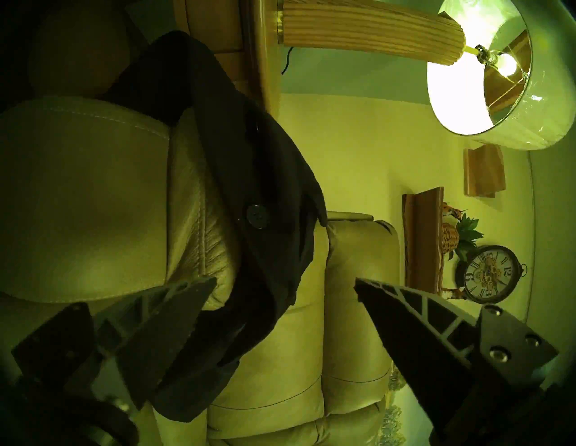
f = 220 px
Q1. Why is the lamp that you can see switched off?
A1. It isn't; the lamp is on.

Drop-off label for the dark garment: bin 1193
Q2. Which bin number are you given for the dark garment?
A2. Bin 1193

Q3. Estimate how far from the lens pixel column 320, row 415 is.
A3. 0.656m.

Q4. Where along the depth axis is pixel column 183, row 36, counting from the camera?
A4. I'd say 0.155m.

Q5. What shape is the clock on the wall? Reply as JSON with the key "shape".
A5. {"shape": "round"}

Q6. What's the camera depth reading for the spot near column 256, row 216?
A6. 0.176m.

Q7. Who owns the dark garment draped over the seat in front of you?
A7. Can't tell from the photo.

